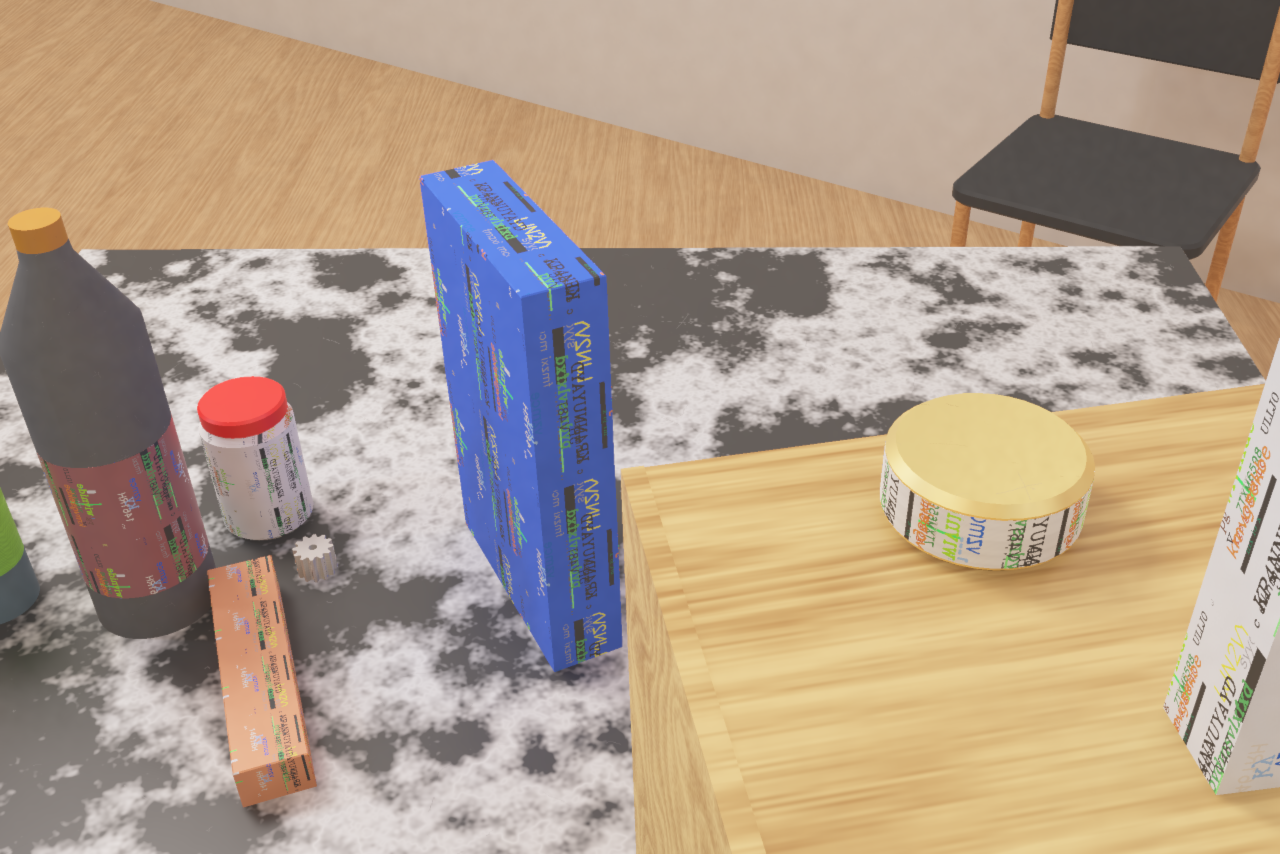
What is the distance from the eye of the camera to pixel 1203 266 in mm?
2891

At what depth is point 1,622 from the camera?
36.98 inches

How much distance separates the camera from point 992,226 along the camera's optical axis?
3.15 meters

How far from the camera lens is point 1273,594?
387 mm

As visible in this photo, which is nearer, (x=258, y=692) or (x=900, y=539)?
(x=900, y=539)

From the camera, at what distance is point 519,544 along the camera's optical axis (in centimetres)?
87.6

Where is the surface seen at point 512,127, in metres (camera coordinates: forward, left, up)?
(3.714, 0.367, 0.863)

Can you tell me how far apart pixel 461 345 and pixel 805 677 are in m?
0.45

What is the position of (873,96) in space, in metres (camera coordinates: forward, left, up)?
(3.172, -0.574, 0.813)

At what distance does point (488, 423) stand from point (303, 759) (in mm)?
242

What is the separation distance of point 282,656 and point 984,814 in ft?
1.84

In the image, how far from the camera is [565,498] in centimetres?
80.7

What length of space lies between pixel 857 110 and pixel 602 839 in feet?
8.89

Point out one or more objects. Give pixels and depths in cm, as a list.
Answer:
- can [986,481]: 51.5 cm
- box [529,405]: 75.8 cm

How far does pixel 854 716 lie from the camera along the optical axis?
1.523ft

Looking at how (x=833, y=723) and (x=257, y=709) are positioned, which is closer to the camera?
(x=833, y=723)

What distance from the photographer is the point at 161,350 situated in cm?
123.9

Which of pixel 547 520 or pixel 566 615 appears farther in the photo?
pixel 566 615
